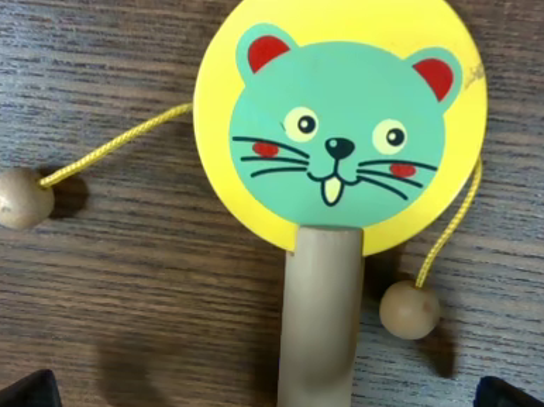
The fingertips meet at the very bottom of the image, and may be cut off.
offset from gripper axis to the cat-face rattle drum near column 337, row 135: 11 mm right and 52 mm up.
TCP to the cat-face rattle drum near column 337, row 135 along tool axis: 7 mm.
